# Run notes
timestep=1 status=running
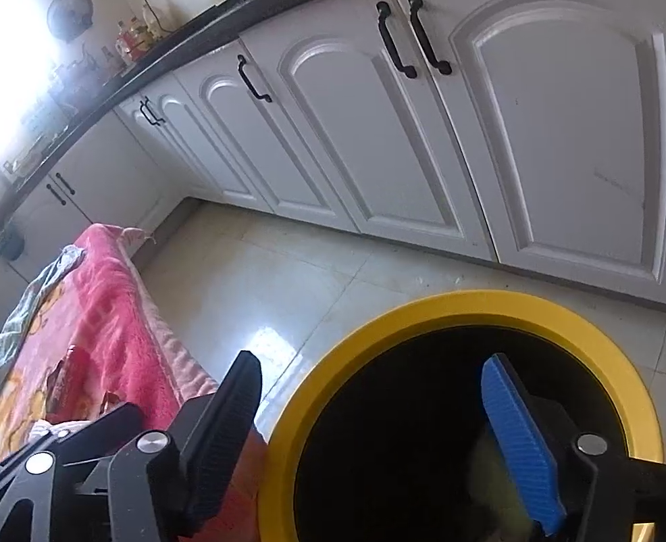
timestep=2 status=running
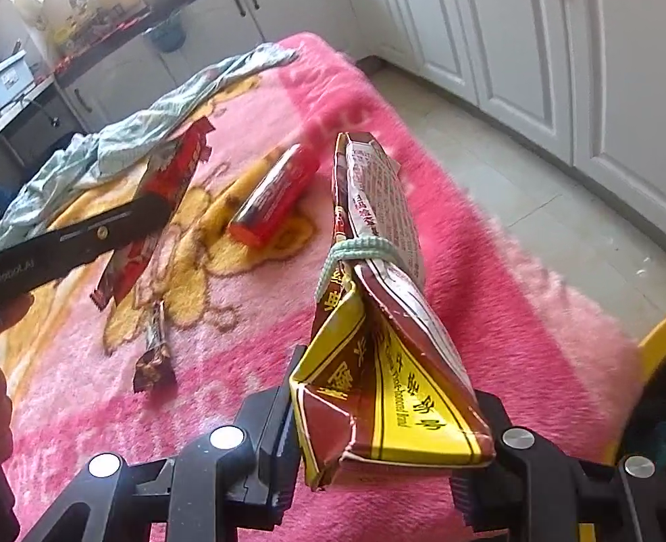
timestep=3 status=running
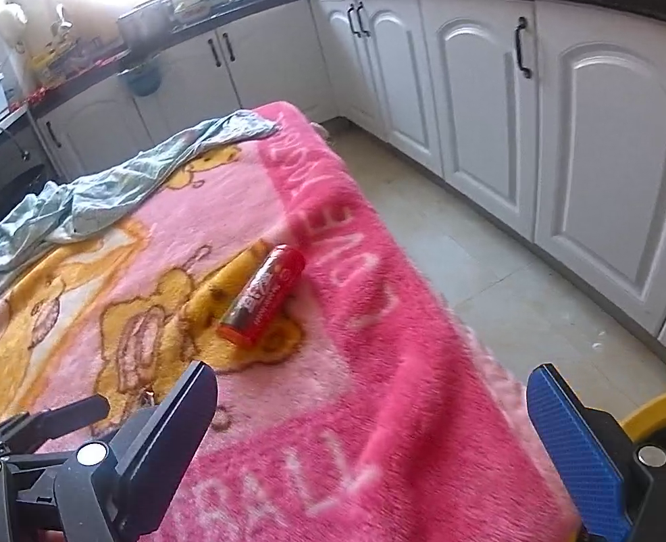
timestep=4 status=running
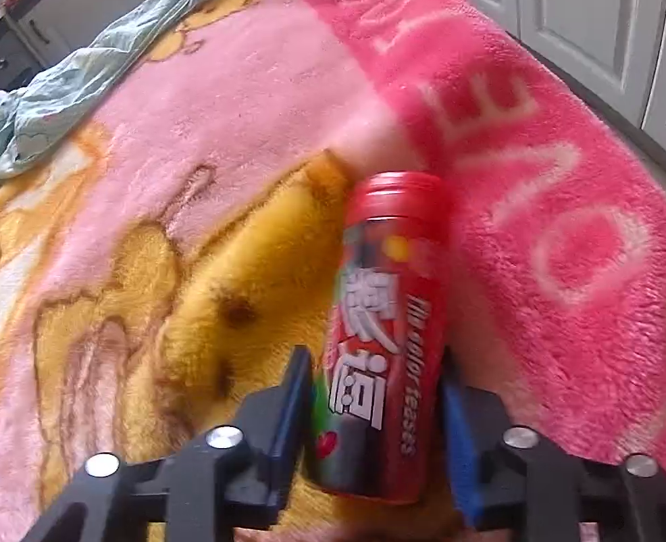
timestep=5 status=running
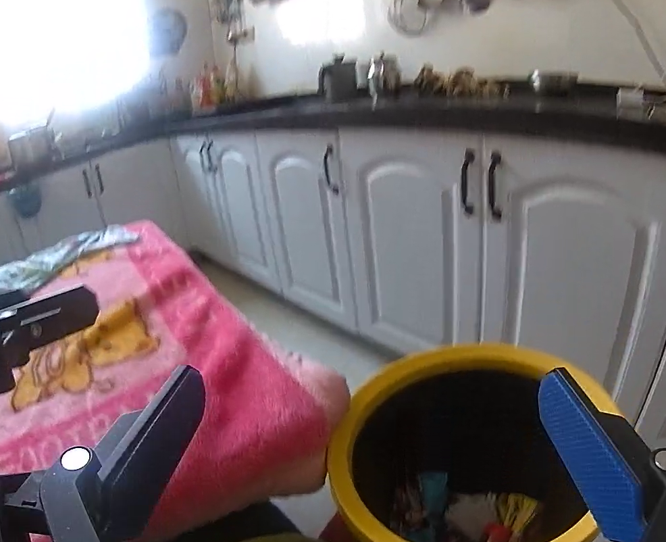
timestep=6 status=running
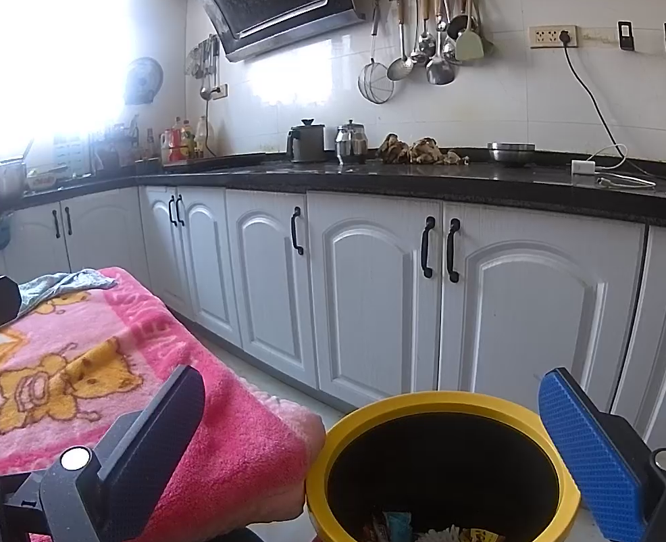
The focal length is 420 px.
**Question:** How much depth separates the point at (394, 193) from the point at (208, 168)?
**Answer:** It's 73.7 cm farther away.

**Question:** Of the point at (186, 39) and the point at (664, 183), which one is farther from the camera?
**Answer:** The point at (186, 39).

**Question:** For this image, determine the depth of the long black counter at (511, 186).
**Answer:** The depth is 65.6 cm.

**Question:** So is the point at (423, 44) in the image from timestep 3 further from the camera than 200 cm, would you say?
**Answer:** No.

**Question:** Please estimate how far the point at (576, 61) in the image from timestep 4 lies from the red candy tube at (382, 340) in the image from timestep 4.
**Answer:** That's roughly 91.0 cm.

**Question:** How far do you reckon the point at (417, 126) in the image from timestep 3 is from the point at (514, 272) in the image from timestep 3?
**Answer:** About 55.7 cm, straight-line.

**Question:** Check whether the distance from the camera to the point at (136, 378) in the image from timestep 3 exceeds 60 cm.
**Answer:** No.

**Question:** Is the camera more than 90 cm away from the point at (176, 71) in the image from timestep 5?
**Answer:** Yes.

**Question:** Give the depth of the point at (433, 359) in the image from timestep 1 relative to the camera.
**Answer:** 33.3 cm, roughly.

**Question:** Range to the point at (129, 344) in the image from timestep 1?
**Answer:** Maybe 40.1 cm.

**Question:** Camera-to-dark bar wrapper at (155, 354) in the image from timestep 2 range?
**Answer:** Approximately 26.6 cm.

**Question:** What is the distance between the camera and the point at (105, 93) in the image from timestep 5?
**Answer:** About 196.7 cm from the camera.

